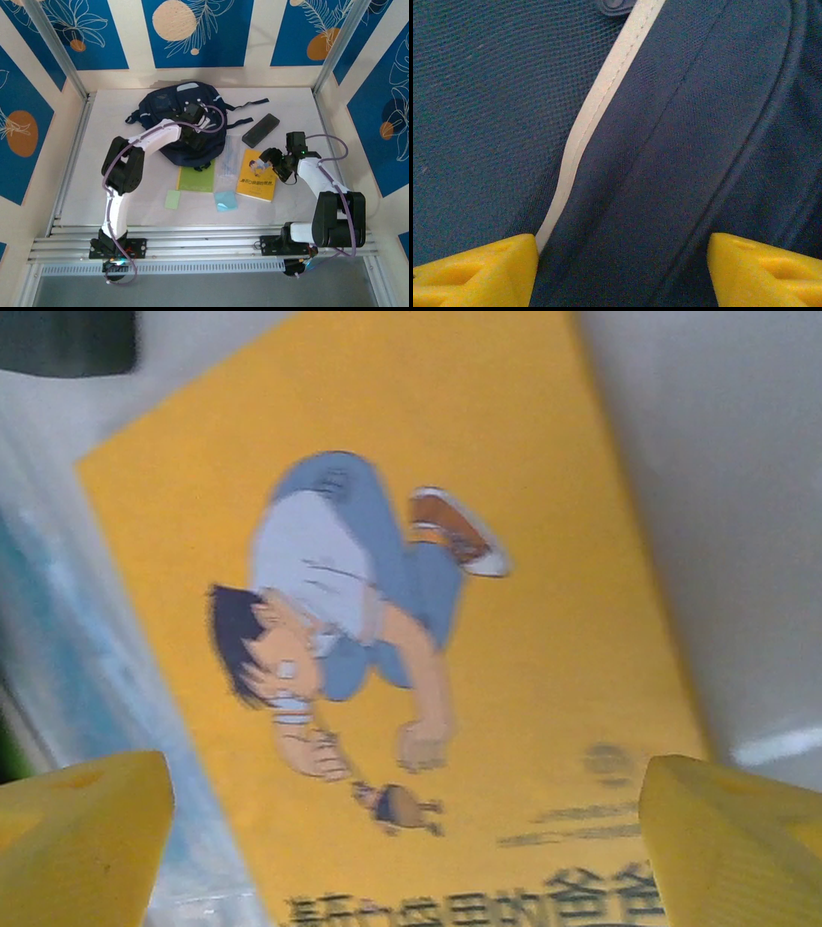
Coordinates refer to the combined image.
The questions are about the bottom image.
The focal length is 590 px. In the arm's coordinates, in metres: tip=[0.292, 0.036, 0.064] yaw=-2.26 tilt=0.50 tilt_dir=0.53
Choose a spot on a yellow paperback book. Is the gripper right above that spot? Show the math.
Yellow paperback book: pixel (520, 436)
Spot straight below the gripper: (500, 667)
Error right in the image: about 0.003 m
Error up in the image: about 0.052 m
Image right, in the arm's axes = (cos(yaw), sin(yaw)) = (cos(-2.26), sin(-2.26)) = (-0.636, -0.772)
Image up, in the arm's axes = (-sin(yaw), cos(yaw)) = (0.772, -0.636)
Move = error right * image right + error up * image up = 0.003 * (-0.636, -0.772) + 0.052 * (0.772, -0.636) = (0.038, -0.035) m
Target = tip + move = (0.292, 0.036) + (0.038, -0.035) = (0.330, 0.001) m
Distance to move = sqrt(0.038^2 + (-0.035)^2) = 0.052 m
Lined up (within 0.02 m)? 0.052 >= 0.02, so no
